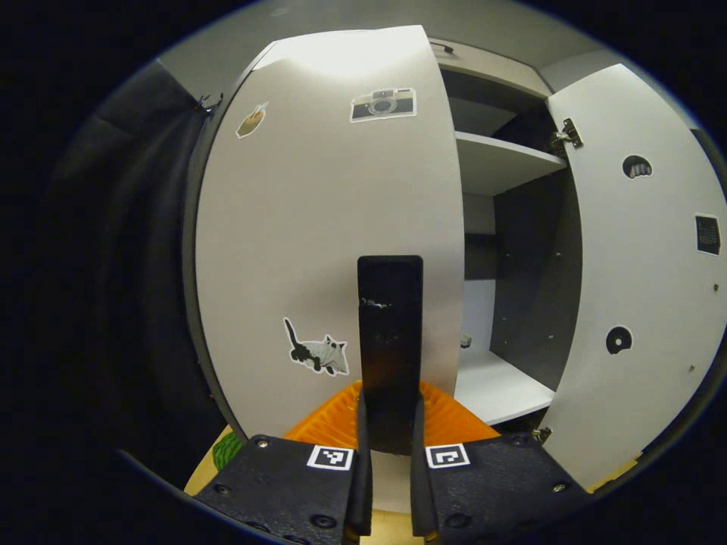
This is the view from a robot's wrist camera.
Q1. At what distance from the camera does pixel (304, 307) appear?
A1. Approximately 17.4 centimeters.

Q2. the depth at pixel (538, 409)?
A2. Roughly 26.7 centimeters from the viewpoint.

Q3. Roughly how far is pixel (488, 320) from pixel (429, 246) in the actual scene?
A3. Best guess: 53.4 centimeters.

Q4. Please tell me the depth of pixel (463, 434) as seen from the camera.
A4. About 7.0 centimeters from the camera.

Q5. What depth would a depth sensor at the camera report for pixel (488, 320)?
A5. The depth is 56.1 centimeters.

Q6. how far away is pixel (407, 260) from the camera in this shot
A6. Around 10.3 centimeters.

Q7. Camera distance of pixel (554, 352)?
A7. 30.1 centimeters, roughly.

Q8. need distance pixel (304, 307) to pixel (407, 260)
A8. I'd say 10.2 centimeters.

